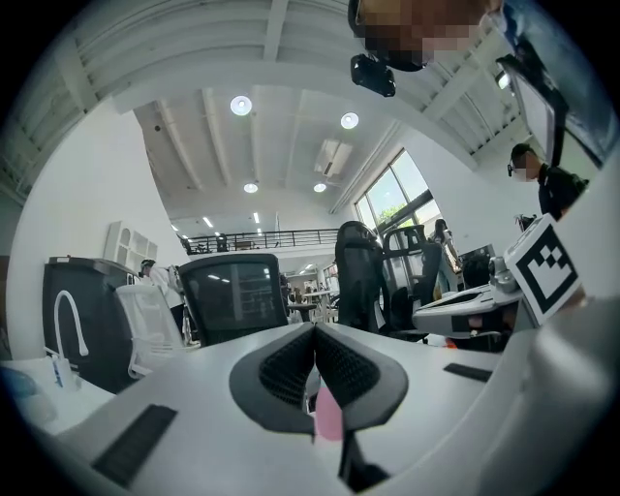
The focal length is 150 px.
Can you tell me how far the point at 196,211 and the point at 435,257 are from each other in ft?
20.833

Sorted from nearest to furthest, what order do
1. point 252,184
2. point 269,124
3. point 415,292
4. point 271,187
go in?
point 415,292 → point 269,124 → point 252,184 → point 271,187

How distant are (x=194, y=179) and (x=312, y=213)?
447.9 centimetres

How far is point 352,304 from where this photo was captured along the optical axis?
733mm

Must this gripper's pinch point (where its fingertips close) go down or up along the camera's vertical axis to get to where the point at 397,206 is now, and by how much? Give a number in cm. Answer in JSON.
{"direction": "up", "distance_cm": 133.6}

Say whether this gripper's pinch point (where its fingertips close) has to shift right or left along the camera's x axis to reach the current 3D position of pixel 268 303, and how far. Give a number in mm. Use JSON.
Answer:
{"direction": "left", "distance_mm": 192}

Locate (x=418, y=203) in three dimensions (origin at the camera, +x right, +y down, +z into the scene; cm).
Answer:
(269.2, -118.7, 314.8)

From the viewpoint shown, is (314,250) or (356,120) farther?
(314,250)

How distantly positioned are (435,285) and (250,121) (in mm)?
5084

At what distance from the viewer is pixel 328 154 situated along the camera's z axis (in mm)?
3783

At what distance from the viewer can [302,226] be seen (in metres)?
5.436

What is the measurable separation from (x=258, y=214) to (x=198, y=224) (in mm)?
2380

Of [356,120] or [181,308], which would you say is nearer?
[181,308]

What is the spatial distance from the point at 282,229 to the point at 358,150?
3660mm

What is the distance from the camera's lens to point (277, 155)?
4.084 metres

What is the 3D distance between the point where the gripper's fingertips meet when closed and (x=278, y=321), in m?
0.596

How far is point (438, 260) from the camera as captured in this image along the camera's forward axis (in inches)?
32.25

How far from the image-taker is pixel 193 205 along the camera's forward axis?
440.5 cm

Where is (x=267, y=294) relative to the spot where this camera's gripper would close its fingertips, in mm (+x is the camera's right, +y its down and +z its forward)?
(-193, 135, 488)

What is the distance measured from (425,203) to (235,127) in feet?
17.839

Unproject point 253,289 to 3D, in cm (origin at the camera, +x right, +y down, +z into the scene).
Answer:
(-24.4, 16.2, 58.4)

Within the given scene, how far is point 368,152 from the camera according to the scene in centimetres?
358.0

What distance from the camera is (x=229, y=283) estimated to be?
563 millimetres

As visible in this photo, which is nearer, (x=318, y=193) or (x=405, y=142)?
(x=405, y=142)

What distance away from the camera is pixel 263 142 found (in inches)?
142.18

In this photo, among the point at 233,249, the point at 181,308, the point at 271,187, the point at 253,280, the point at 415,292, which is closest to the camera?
the point at 253,280

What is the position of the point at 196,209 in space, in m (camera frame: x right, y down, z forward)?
(-4.177, -1.494, 4.439)
